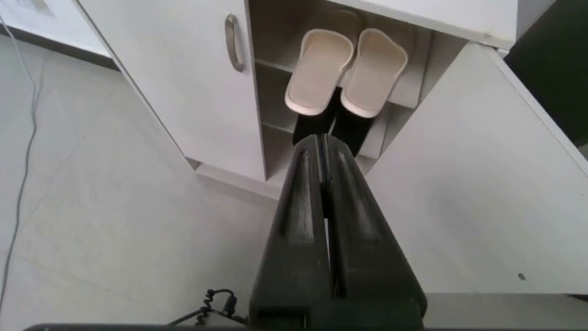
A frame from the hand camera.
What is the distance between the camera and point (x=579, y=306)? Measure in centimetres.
100.7 cm
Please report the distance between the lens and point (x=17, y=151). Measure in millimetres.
1235 mm
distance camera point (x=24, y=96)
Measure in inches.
51.6 in
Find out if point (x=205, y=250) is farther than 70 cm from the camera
Yes
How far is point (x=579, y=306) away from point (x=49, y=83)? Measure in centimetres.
210.5 cm
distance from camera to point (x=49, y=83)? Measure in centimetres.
131.2 cm
